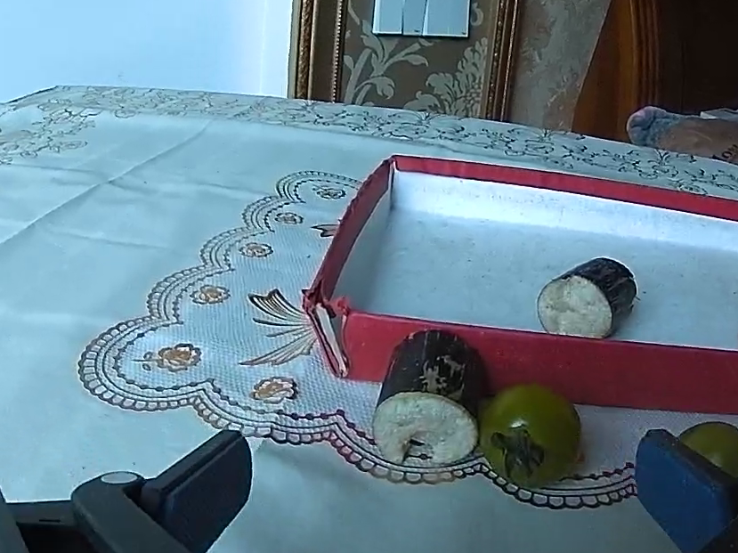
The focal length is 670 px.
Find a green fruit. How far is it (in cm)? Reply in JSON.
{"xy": [529, 431], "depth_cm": 19.5}
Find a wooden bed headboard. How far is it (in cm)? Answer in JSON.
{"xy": [701, 28], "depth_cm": 130.2}
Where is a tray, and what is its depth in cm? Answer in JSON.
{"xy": [454, 246], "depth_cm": 36.8}
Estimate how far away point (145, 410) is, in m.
0.216
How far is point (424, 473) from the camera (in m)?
0.210
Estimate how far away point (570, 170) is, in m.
0.540
